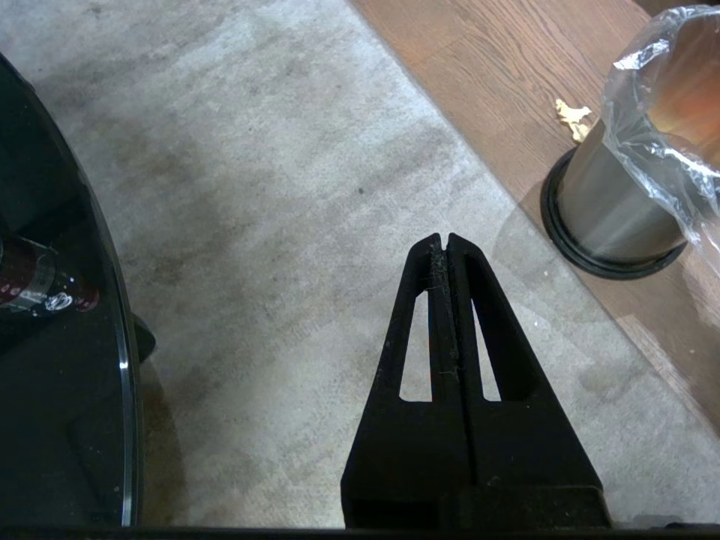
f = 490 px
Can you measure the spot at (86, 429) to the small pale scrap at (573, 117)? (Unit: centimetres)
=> 81.2 centimeters.
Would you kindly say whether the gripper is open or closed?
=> The gripper is closed, with its two fingers together.
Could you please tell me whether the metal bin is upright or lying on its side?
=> It is upright.
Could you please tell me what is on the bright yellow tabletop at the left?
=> The tabletop is actually black; a dark red bottle-like item is seen there.
